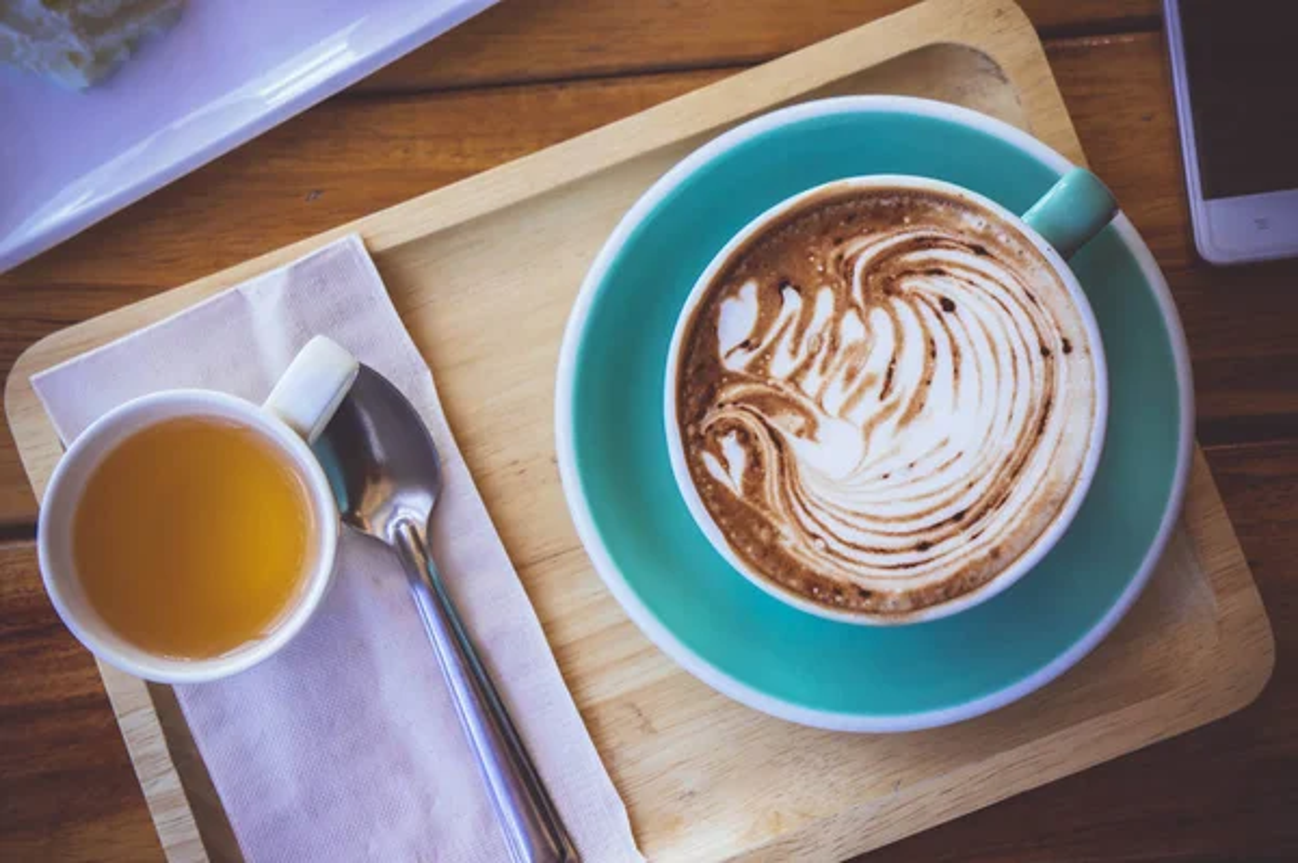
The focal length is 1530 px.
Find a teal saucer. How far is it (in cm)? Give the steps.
Location: (704, 578)
Edge pixels: (613, 236), (1102, 634)
Span in pixels = √((1102 − 613)² + (634 − 236)²) = 630 px
Physical span ≈ 15.0 cm
Distance = focal length × physical span / span in pixels = 1530 × 15.0 / 630 = 36.4 cm
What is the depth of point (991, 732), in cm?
38.2
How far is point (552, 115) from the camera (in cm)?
41.2
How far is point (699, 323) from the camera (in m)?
0.346
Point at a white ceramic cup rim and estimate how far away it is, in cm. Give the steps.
Location: (1011, 567)
Edge pixels: (673, 334), (1093, 476)
Span in pixels = √((1093 − 673)² + (476 − 334)²) = 443 px
Physical span ≈ 9.7 cm
Distance = focal length × physical span / span in pixels = 1530 × 9.7 / 443 = 33.5 cm
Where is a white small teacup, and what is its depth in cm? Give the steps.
Location: (273, 429)
Edge pixels: (74, 632), (351, 355)
Span in pixels = √((351 − 74)² + (632 − 355)²) = 392 px
Physical span ≈ 9.1 cm
Distance = focal length × physical span / span in pixels = 1530 × 9.1 / 392 = 35.5 cm
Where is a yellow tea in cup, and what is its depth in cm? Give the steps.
Location: (193, 537)
Edge pixels: (109, 626), (275, 448)
Span in pixels = √((275 − 109)² + (626 − 448)²) = 243 px
Physical span ≈ 5.9 cm
Distance = focal length × physical span / span in pixels = 1530 × 5.9 / 243 = 37.1 cm
